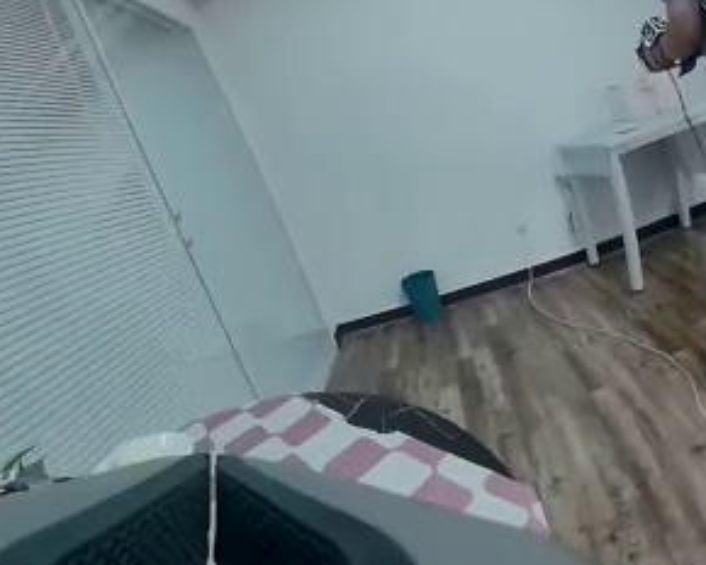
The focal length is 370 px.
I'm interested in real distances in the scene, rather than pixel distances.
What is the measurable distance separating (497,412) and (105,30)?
2276 mm

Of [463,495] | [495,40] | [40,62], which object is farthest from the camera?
[495,40]

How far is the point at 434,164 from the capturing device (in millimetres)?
2348

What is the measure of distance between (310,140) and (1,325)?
211.1cm

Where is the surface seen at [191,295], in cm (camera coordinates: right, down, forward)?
(-55.7, 4.8, 119.5)

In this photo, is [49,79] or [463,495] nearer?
[463,495]

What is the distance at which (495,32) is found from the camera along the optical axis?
210.6cm

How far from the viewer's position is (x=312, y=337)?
220.2 centimetres

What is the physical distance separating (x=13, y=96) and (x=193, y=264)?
82.8 centimetres

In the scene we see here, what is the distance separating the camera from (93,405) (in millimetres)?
697

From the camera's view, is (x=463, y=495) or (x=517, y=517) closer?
(x=517, y=517)

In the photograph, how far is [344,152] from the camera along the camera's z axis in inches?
91.96

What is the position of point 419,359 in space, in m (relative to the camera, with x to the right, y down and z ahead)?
(0.375, 0.416, 2.089)

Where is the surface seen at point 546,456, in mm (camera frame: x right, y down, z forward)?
(693, 577, 1228)

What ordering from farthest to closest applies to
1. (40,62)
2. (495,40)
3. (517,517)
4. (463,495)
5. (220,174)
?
1. (495,40)
2. (220,174)
3. (40,62)
4. (463,495)
5. (517,517)

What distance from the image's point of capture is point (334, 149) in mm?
2327

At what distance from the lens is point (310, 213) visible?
2.43 m

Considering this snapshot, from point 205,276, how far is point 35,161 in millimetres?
740

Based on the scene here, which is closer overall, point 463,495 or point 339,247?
point 463,495

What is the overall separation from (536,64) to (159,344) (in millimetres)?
2596

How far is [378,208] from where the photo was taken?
242.7 cm

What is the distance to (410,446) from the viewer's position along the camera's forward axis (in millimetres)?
491

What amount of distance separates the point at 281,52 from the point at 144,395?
7.426ft
